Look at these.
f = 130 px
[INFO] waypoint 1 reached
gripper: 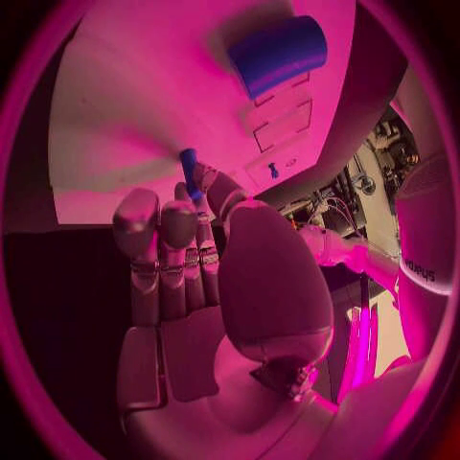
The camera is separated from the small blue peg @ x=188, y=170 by 11.3cm.
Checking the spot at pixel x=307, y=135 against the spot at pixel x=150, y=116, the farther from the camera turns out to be the spot at pixel x=307, y=135.
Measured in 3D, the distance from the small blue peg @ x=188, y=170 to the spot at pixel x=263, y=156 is 12.5cm.
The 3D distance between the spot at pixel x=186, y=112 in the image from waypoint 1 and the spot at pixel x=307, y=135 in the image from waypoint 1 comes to 18.3cm.
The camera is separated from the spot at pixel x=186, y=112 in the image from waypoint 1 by 8.7cm.
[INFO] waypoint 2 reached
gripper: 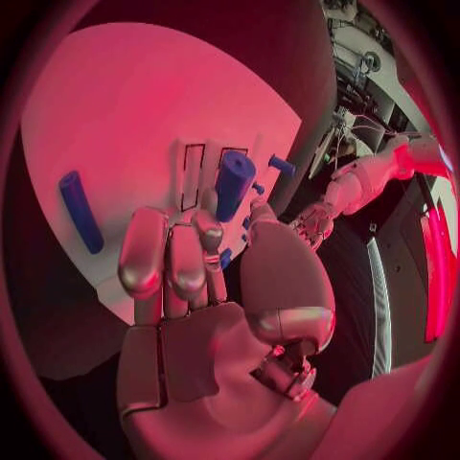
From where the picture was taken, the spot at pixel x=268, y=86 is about 11.8cm away.
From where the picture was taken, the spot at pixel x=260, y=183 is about 24.6cm away.
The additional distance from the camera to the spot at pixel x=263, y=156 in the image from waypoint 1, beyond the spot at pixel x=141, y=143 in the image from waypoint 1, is 9.5cm.
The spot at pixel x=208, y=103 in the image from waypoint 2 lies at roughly 8.9cm from the camera.
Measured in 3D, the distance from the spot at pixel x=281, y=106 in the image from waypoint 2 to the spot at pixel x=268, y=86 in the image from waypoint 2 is 5.1cm.
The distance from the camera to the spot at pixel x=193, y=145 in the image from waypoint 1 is 12.1cm.
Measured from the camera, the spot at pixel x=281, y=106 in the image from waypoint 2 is 15.6cm away.
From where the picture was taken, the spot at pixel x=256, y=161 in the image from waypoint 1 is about 19.0cm away.
